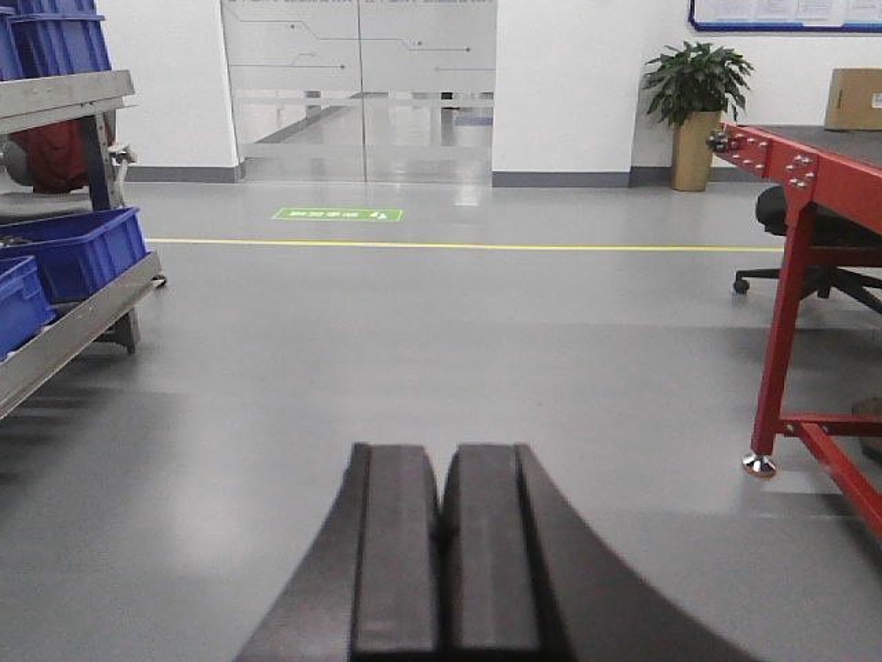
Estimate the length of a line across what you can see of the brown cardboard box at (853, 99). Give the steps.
True span ≈ 15.2 cm
Endpoints: (853, 69), (853, 128)
Span in pixels = 128 - 69 = 59 px
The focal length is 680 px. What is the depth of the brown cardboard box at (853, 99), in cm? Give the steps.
Distance = focal length × true span / span in pixels = 680 × 15.2 / 59 = 175.2 cm
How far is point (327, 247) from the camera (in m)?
3.487
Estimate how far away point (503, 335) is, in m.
2.464
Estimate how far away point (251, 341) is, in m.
2.427
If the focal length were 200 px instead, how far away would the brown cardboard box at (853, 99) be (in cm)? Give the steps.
Distance = focal length × true span / span in pixels = 200 × 15.2 / 59 = 51.5 cm
